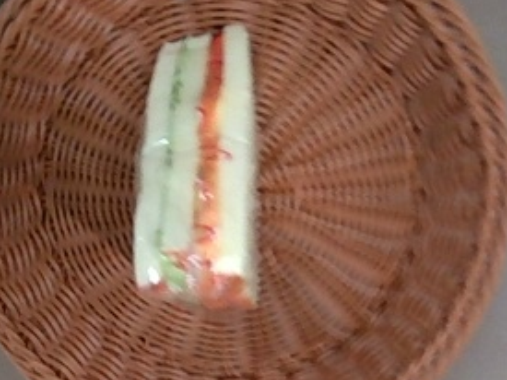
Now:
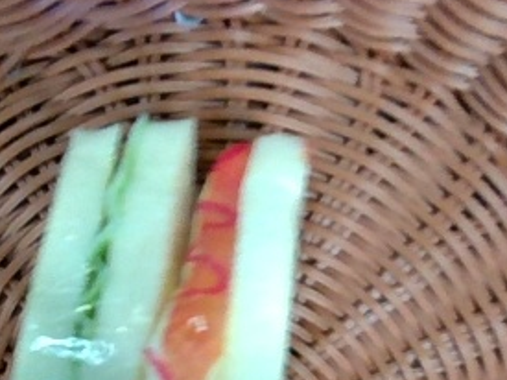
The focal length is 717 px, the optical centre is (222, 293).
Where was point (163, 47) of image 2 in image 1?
[174, 3]
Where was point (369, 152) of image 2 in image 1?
[274, 35]
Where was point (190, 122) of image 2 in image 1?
[190, 30]
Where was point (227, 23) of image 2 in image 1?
out of view
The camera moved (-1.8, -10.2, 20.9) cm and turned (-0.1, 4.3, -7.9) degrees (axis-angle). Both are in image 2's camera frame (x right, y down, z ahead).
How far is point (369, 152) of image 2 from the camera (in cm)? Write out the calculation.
In image 1: (274, 35)
Lens distortion: small
Without the rotation = (274, 35) rotated by (0.1, -4.3, 7.9) degrees = (255, 41)
Shift in x = 255 - 369 = -114 px
Pixels from centre = 255 - 222 = 33 px
Depth = (focal length * move right - pixels from centre * move ahead) / shift = (717 * (-1.8) - 33 * 20.9) / (-114) = (-1290.6 - 689.7) / (-114) = -1980.3 / (-114) = 17.4 cm
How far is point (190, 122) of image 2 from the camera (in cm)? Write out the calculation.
In image 1: (190, 30)
Lens distortion: small
Without the rotation = (190, 30) rotated by (0.1, -4.3, 7.9) degrees = (173, 22)
Shift in y = 22 - 122 = -100 px
Pixels from centre = 22 - 293 = -271 px
Depth = (focal length * move down - pixels from centre * move ahead) / shift = (717 * (-10.2) - (-271) * 20.9) / (-100) = (-7313.4 - (-5663.9)) / (-100) = -1649.5 / (-100) = 16.5 cm
